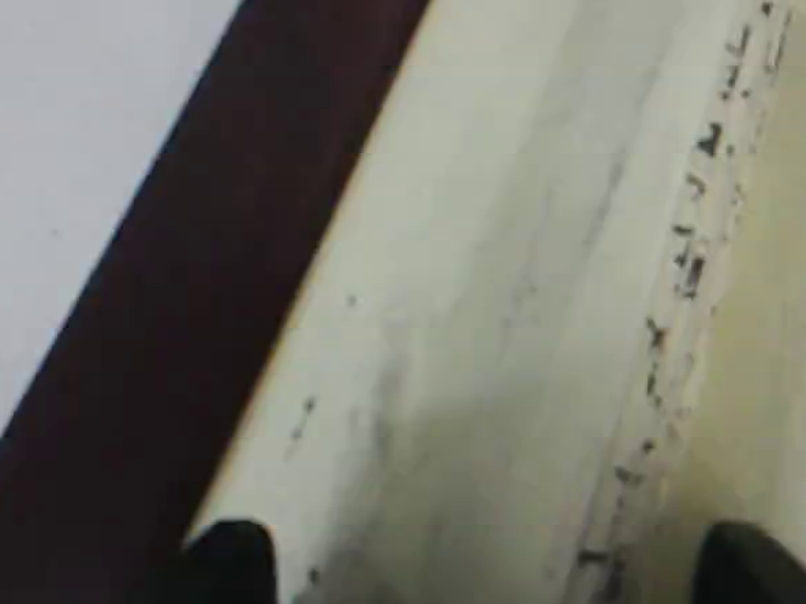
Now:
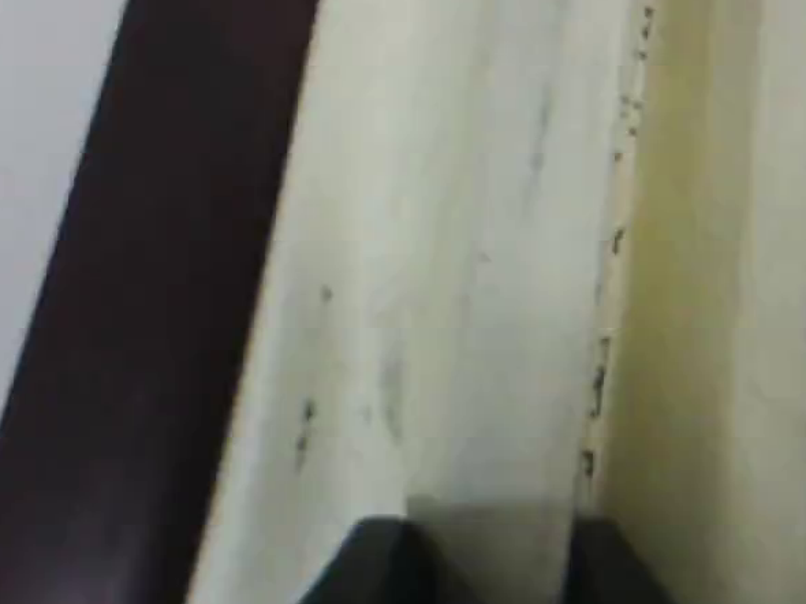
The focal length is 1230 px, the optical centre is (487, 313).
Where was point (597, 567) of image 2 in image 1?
on the gripper
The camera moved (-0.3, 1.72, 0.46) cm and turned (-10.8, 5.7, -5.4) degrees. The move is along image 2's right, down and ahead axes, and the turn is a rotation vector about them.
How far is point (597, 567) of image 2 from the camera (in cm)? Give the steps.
In image 1: it moves with the camera, so can't triangulate
Depth by eye ≈ 10.3 cm
